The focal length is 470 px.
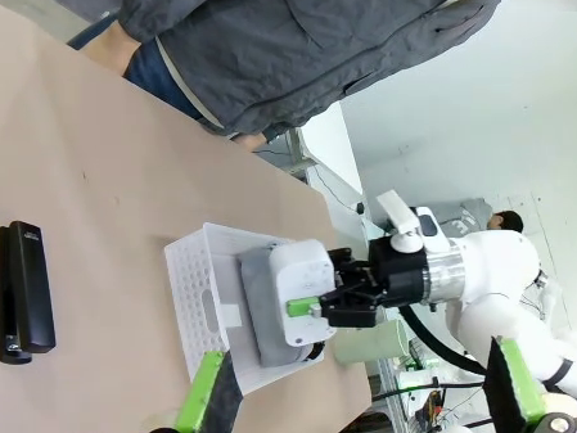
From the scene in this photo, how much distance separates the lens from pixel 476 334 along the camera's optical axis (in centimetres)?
57.2

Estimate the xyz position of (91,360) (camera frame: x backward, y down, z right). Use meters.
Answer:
(-0.431, 0.145, -0.202)

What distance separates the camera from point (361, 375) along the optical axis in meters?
1.17

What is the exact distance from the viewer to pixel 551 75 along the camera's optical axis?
2965 millimetres

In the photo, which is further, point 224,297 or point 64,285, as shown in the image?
point 224,297

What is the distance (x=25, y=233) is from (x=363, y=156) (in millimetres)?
3879

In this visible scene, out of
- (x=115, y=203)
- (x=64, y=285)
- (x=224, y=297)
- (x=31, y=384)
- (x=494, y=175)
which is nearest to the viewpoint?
(x=31, y=384)

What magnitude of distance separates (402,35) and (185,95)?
37.7 cm

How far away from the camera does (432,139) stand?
12.455ft

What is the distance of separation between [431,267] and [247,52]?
421 mm

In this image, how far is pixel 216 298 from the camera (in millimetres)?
547

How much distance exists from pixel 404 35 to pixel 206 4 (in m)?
0.33

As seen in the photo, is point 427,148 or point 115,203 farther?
point 427,148

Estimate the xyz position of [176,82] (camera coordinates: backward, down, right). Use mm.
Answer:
(-721, -215, -183)

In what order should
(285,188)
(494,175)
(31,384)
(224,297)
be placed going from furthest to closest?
(494,175)
(285,188)
(224,297)
(31,384)

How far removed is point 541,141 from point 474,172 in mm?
630

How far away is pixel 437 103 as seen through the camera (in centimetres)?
334.9

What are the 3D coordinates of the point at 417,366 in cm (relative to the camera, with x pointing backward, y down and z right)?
(-228.9, 79.0, 66.3)

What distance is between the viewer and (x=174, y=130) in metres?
0.70

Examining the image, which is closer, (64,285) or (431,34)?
(64,285)

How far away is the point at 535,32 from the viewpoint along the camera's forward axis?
98.46 inches

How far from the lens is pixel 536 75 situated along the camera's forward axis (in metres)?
2.97

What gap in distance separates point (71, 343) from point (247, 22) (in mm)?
502
